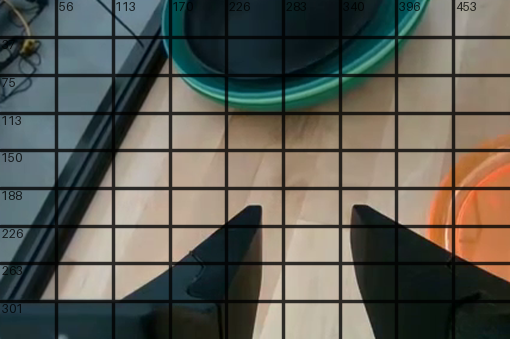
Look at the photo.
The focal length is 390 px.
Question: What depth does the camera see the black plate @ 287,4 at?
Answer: Around 36.0 cm

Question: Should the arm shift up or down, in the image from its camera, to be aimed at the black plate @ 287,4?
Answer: Up

